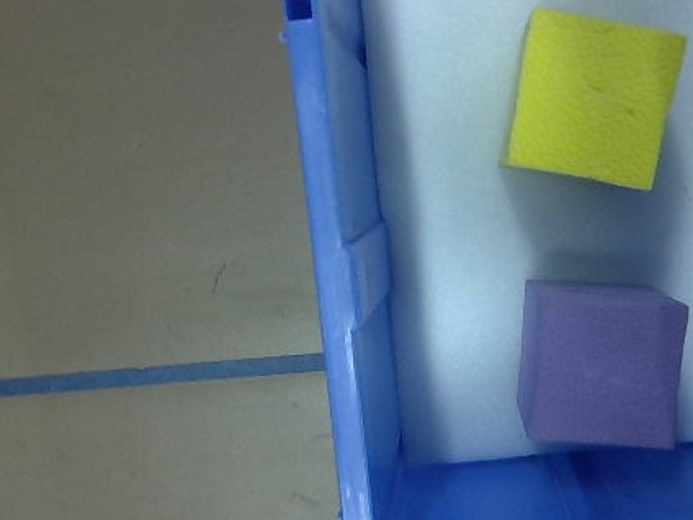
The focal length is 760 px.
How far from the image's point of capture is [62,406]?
0.43 m

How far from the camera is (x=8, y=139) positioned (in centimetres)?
42.2

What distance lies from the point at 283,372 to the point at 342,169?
16.4 centimetres

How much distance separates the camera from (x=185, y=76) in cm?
40.3

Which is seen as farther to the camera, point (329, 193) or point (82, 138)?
point (82, 138)

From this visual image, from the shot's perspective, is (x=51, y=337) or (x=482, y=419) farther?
(x=51, y=337)

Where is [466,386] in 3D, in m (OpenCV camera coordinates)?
(0.058, 0.062, 0.363)

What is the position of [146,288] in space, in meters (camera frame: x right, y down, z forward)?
(-0.107, 0.016, 0.419)

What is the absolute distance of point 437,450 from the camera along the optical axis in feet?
1.21

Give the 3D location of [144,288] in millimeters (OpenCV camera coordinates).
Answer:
(-108, 16, 419)

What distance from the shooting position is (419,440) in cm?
36.9

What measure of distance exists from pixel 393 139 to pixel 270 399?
15.7cm

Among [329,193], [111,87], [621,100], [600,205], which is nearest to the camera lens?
[329,193]

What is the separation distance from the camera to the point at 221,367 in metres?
0.42

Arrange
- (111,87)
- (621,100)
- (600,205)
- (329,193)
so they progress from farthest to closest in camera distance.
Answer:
(111,87) → (600,205) → (621,100) → (329,193)

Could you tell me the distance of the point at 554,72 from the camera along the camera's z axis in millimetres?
287

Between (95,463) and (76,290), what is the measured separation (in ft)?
0.32

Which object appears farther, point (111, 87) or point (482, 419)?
point (111, 87)

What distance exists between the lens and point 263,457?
1.373 ft

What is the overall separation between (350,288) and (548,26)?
12.6cm

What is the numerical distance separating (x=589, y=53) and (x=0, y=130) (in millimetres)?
308

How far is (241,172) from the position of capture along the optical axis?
1.323ft

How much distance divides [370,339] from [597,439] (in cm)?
10.2
